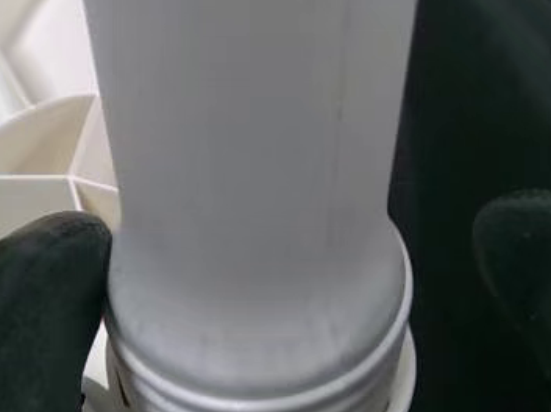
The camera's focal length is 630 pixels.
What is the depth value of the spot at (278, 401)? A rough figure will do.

80 mm

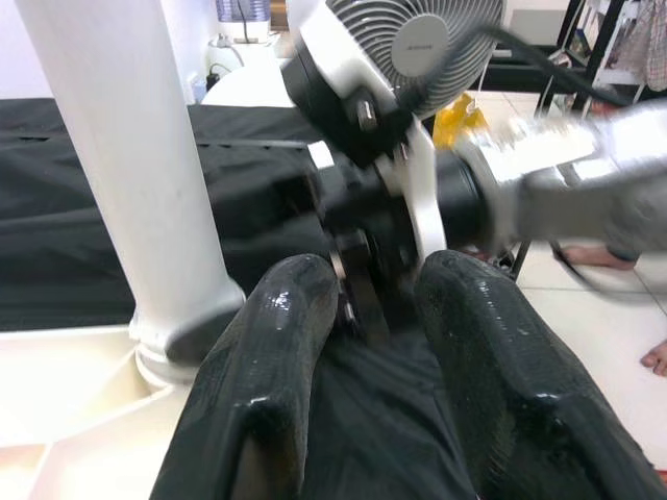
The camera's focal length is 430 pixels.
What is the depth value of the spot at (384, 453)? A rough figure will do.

202 mm

